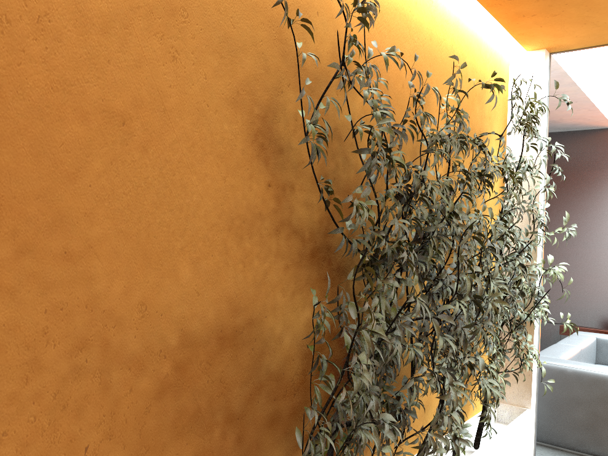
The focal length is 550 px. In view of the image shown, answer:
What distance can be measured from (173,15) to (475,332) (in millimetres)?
1654

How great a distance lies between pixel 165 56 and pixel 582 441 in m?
4.14

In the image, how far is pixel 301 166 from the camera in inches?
83.8

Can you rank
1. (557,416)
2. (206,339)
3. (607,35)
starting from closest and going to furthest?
1. (206,339)
2. (607,35)
3. (557,416)

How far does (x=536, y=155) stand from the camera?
396cm

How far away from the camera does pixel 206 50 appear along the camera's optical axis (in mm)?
1727

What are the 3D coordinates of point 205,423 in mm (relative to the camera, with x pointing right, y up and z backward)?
(-319, -635, -1767)

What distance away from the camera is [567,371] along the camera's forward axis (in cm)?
421

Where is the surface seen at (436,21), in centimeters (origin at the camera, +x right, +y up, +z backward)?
(74, 116, -307)

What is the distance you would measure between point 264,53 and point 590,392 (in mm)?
3646

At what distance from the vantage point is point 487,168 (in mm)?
2887

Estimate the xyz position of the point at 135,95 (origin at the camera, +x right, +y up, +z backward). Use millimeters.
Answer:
(-471, 372, -1524)

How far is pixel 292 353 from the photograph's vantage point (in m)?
2.12

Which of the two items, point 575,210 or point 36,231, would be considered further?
point 575,210

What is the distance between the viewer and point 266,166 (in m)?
1.97

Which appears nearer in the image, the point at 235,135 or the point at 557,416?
the point at 235,135

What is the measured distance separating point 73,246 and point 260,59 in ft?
3.09

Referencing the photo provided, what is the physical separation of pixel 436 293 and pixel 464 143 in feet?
2.40

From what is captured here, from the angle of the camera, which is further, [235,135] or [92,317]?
[235,135]

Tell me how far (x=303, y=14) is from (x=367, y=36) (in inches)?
18.9

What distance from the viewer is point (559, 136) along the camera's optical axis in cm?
685

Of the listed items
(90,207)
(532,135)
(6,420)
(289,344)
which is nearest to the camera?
(6,420)

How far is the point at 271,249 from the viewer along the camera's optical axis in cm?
200
